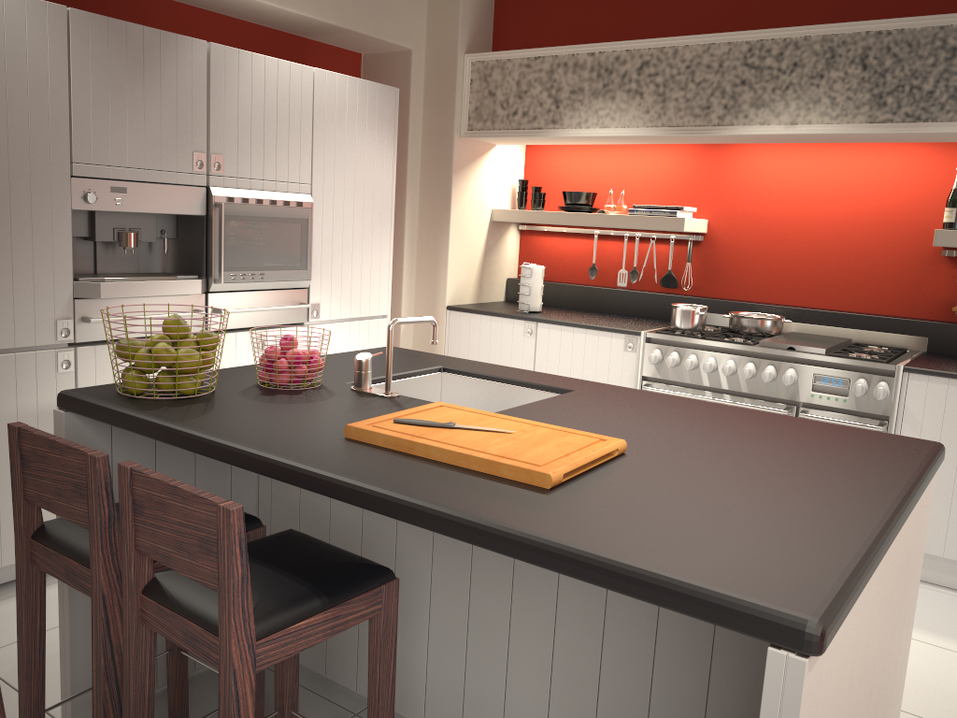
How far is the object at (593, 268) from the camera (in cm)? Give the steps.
Edge pixels: (626, 232), (625, 287)
Real size ~ 36.3 cm
Size in the image = sqrt((626 - 625)**2 + (287 - 232)**2) = 55 px
Focal length ~ 830 px
Distance from the camera = focal length * real size / size in the image = 830 * 36.3 / 55 = 547.8 cm
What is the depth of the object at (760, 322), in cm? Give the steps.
Edge pixels: (729, 317), (785, 323)
Real size ~ 32.3 cm
Size in the image = sqrt((785 - 729)**2 + (323 - 317)**2) = 56 px
Distance from the camera = focal length * real size / size in the image = 830 * 32.3 / 56 = 478.7 cm
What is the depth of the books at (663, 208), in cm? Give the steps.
Edge pixels: (630, 208), (696, 210)
Real size ~ 40.8 cm
Size in the image = sqrt((696 - 630)**2 + (210 - 208)**2) = 66 px
Distance from the camera = focal length * real size / size in the image = 830 * 40.8 / 66 = 513.1 cm
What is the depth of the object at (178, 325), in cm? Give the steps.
Edge pixels: (161, 327), (190, 327)
Real size ~ 8.3 cm
Size in the image = 190 - 161 = 29 px
Distance from the camera = focal length * real size / size in the image = 830 * 8.3 / 29 = 237.6 cm
